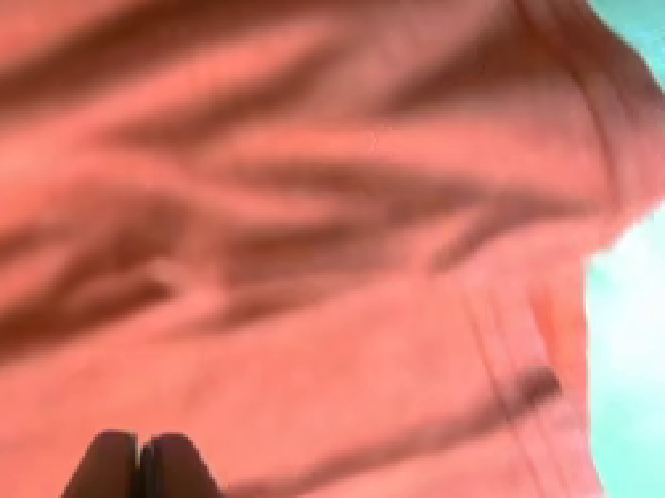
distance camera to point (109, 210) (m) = 0.194
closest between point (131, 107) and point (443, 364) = point (131, 107)
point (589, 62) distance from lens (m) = 0.200
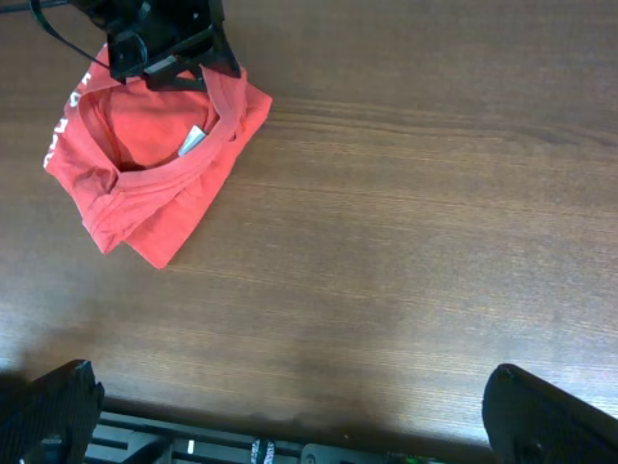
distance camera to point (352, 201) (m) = 0.450
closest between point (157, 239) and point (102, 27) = point (102, 27)
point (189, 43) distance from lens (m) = 0.314
